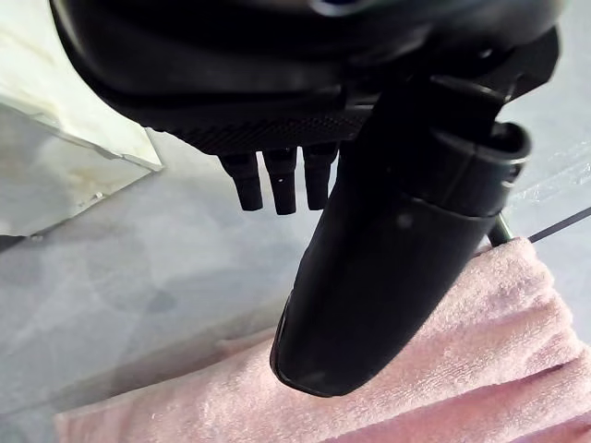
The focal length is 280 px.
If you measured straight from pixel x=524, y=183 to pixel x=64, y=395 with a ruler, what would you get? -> 51.6 centimetres
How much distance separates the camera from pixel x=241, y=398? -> 18.3 centimetres
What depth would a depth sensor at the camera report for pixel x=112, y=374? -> 28.4 centimetres
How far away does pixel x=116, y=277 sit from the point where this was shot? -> 28.4 centimetres
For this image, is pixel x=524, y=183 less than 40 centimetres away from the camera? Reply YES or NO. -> YES
